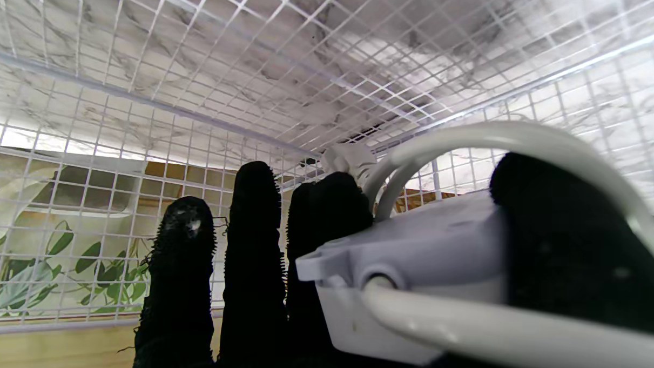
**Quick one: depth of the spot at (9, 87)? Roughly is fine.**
22 centimeters.

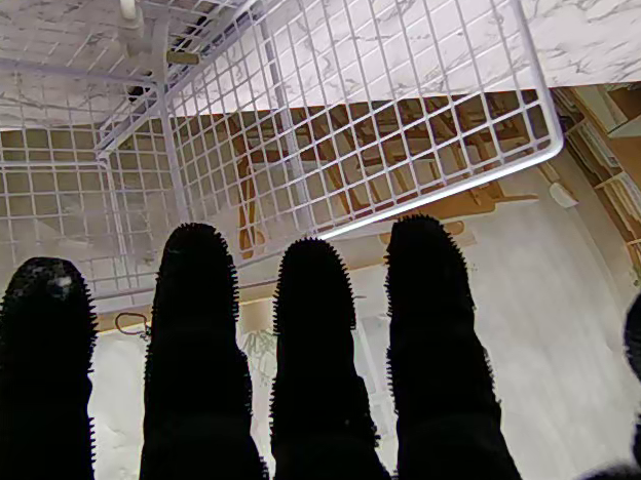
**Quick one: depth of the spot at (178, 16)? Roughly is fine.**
34 centimeters.

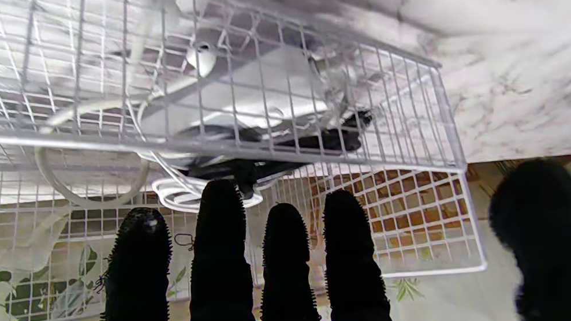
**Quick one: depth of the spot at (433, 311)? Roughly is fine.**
69 centimeters.

